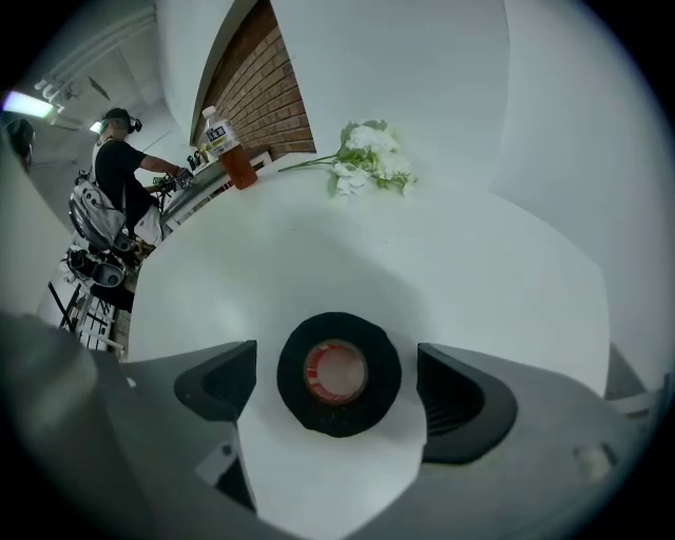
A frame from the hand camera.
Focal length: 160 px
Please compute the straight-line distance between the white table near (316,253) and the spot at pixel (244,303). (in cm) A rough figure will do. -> 10 cm
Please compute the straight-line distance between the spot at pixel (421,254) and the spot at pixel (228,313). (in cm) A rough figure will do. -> 22 cm
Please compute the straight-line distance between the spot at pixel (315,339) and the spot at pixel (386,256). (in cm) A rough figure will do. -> 11 cm
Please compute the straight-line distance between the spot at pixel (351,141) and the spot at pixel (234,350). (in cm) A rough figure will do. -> 28 cm
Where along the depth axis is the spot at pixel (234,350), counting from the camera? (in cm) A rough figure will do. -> 7 cm
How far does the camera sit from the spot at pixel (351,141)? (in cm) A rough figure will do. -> 20 cm
